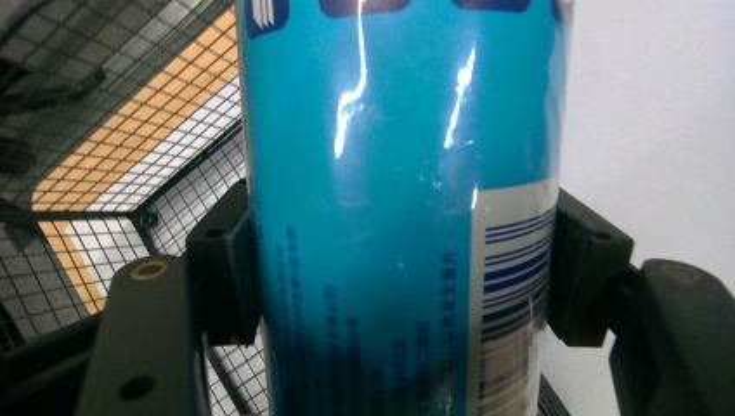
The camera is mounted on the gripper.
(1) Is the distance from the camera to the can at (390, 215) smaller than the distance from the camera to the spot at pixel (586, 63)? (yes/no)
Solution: yes
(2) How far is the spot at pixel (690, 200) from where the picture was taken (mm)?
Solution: 234 millimetres
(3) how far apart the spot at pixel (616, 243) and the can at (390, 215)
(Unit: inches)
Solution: 1.9 inches
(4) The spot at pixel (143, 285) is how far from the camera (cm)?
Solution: 6.8 centimetres
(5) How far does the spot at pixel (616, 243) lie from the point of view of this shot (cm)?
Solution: 7.5 centimetres
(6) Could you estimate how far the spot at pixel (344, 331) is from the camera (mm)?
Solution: 68 millimetres
